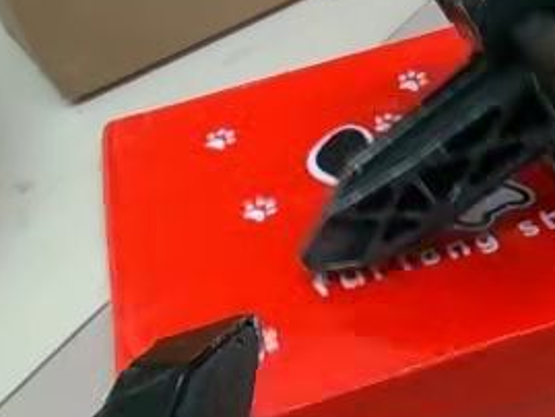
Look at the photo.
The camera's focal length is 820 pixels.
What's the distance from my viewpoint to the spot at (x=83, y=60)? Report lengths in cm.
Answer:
Looks like 48.3 centimetres.
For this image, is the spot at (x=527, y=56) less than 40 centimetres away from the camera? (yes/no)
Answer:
yes
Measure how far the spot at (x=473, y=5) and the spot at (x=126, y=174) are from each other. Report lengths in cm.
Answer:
About 13.3 centimetres apart.
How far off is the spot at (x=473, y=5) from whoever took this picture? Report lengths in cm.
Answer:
Estimated at 19.8 centimetres.
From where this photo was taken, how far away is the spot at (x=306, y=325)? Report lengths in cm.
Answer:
20.8 centimetres, roughly.
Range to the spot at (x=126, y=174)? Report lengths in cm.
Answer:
It's 28.2 centimetres away.
